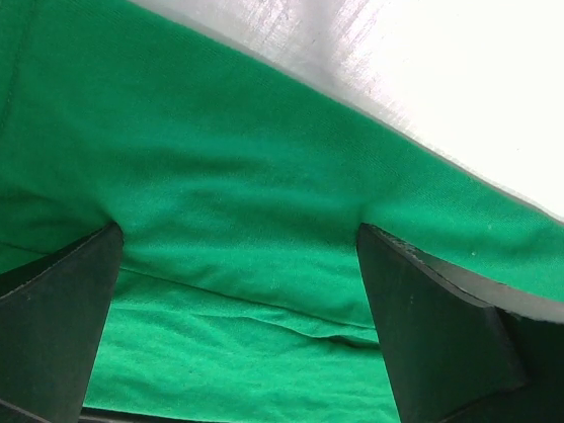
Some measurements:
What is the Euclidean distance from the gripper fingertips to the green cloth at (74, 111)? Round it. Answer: 7 cm
